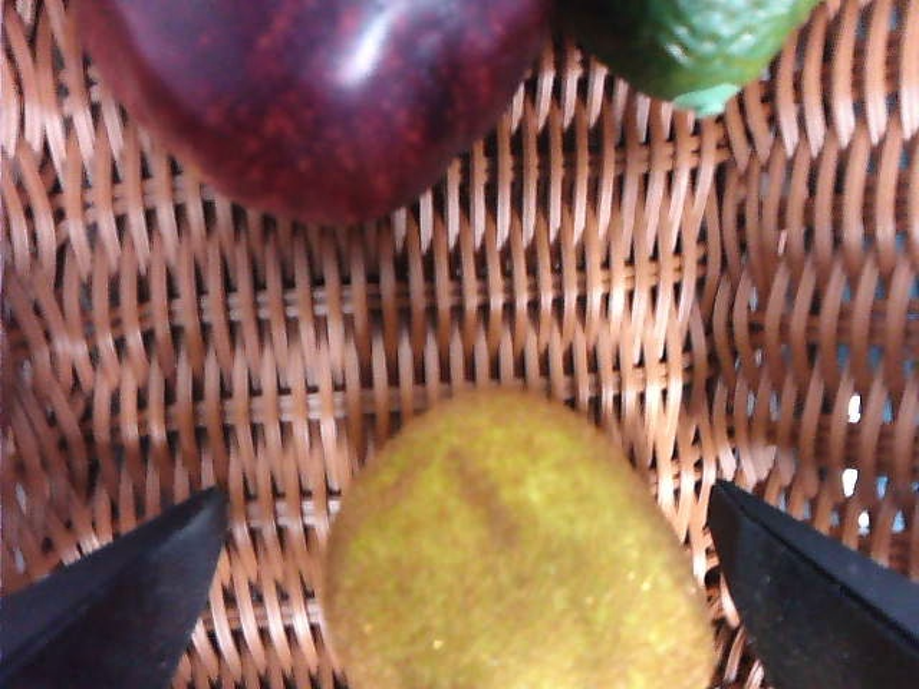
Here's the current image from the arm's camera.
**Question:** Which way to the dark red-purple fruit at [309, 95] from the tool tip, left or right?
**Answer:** left

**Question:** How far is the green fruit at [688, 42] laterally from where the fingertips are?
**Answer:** 3.0 cm right

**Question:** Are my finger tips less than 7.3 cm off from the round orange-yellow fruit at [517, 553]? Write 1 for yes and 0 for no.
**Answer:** 1

